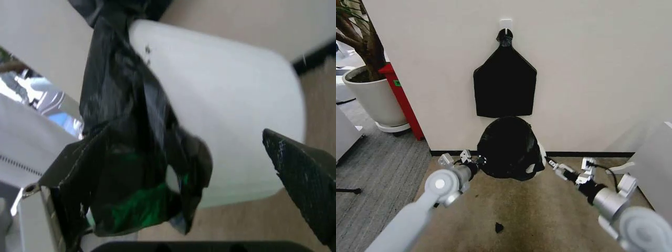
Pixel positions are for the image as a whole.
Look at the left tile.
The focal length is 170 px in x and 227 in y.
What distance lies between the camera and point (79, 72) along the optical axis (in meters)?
0.667

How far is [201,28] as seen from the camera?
485 millimetres

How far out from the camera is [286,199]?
442mm

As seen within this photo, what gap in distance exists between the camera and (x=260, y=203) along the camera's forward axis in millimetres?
483

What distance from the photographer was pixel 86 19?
1.506ft

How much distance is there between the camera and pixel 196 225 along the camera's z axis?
0.610 metres
